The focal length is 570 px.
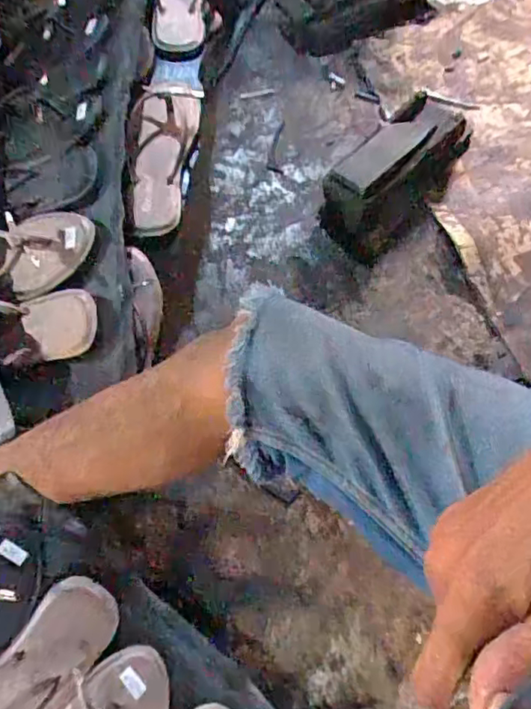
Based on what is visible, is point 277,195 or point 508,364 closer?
point 508,364

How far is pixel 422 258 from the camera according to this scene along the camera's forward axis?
0.705 metres

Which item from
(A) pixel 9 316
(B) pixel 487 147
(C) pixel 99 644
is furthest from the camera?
(B) pixel 487 147

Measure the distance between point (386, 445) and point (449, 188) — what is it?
1.507 feet

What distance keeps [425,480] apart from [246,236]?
43.8 centimetres

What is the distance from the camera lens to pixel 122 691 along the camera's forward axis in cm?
50.6

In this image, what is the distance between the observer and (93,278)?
0.597 meters

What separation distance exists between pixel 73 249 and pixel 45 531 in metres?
0.277

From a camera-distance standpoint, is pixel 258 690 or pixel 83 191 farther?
pixel 83 191

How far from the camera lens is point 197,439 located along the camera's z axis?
1.562 feet

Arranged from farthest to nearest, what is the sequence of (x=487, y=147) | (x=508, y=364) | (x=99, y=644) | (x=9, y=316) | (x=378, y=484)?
(x=487, y=147), (x=508, y=364), (x=9, y=316), (x=99, y=644), (x=378, y=484)

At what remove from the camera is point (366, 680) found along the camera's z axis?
1.726ft

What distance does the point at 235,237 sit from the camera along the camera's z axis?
2.439ft

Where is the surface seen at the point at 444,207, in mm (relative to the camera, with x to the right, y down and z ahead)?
(232, -191, 728)

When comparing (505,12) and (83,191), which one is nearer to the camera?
(83,191)

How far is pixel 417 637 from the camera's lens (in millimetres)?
533

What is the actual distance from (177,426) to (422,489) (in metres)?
0.199

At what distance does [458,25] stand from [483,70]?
11.1cm

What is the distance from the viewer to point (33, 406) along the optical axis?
56.8 cm

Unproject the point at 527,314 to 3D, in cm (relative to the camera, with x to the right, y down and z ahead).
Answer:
(31.2, -4.7, 66.9)

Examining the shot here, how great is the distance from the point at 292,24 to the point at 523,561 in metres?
0.879

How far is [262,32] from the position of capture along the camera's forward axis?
849 millimetres

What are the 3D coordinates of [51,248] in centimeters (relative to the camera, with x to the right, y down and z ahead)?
(-21.9, -10.9, 59.2)
